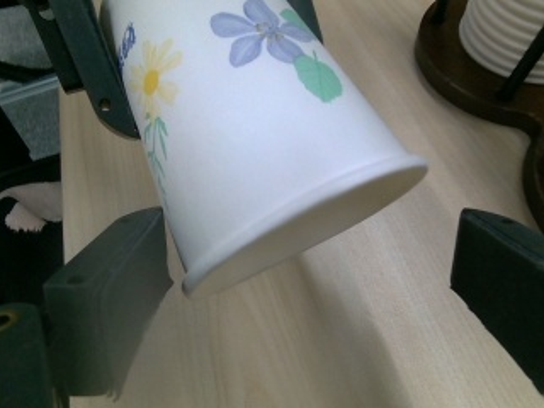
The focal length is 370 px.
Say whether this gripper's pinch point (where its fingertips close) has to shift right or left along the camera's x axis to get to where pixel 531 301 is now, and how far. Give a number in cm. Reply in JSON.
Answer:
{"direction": "right", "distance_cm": 3.8}

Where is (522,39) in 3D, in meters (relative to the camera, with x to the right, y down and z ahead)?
(0.115, -0.075, 0.167)

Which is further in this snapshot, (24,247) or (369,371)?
(24,247)

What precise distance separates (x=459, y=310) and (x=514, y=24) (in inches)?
5.14

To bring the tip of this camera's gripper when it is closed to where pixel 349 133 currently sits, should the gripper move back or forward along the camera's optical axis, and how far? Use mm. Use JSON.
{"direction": "back", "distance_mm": 42}

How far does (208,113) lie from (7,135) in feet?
1.474

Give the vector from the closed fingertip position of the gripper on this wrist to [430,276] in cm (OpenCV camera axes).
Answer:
(5.7, 2.4, 4.2)

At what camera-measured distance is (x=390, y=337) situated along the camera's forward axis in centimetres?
14.5

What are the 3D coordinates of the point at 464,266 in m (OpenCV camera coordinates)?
(0.046, 0.015, 0.087)

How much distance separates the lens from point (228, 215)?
0.218 feet

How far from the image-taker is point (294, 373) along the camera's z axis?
14.3cm

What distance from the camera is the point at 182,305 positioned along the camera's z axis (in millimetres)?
160

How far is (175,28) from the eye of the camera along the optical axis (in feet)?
0.271

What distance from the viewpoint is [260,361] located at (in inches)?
5.78

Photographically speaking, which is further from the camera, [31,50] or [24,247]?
[31,50]

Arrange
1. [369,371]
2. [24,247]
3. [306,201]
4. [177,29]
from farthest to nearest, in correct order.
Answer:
1. [24,247]
2. [369,371]
3. [177,29]
4. [306,201]

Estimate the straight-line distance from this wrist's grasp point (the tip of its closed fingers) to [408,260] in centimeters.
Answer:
7.0

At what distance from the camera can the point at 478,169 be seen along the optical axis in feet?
0.575

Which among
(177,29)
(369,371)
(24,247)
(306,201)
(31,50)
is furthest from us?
(31,50)

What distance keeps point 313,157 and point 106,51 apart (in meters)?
0.066

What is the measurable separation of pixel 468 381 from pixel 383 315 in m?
0.037

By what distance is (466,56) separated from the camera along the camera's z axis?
196mm

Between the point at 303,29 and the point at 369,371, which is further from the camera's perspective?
the point at 369,371

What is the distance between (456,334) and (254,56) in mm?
130

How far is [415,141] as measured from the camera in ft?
0.612

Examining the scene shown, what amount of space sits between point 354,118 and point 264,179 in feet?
0.076

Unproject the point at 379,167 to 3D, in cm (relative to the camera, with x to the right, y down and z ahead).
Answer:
(1.9, -0.7, 6.6)
